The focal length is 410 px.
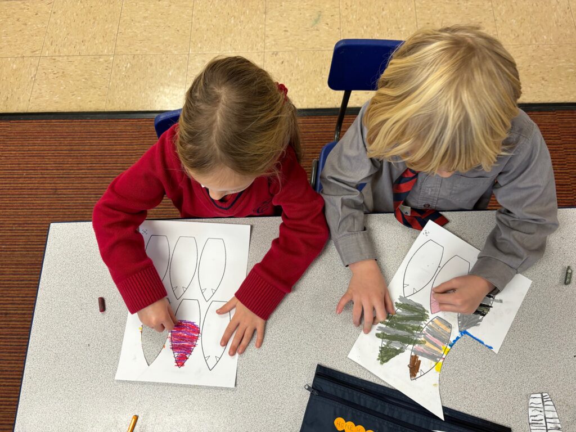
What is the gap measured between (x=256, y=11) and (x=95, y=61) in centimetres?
77

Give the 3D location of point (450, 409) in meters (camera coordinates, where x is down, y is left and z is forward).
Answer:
(0.34, -0.28, 0.71)

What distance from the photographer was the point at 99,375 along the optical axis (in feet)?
2.40

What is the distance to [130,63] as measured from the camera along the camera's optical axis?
1.82m

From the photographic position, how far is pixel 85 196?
1.60m

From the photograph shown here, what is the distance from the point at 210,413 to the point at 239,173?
0.42 m

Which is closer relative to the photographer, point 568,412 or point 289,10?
point 568,412

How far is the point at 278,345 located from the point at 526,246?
1.67ft

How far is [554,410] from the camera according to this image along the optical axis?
2.29 feet

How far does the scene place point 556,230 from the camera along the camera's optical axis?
2.69 feet

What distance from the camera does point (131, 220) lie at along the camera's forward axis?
2.73ft

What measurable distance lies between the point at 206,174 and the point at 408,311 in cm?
46

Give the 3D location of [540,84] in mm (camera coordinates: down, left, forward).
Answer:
(-554, -1065, 1715)

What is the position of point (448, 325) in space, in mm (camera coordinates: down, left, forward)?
(205, -301, 761)

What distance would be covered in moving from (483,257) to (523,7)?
64.6 inches

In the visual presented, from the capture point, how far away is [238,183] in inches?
29.1

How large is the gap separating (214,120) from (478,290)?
57cm

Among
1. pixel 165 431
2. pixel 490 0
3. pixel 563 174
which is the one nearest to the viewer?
pixel 165 431

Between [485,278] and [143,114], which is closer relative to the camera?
[485,278]

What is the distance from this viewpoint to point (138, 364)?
735mm

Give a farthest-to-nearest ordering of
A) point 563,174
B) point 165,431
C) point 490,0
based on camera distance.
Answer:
1. point 490,0
2. point 563,174
3. point 165,431

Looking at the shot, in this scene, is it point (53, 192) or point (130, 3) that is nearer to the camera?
point (53, 192)

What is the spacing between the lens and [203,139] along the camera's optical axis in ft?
2.18
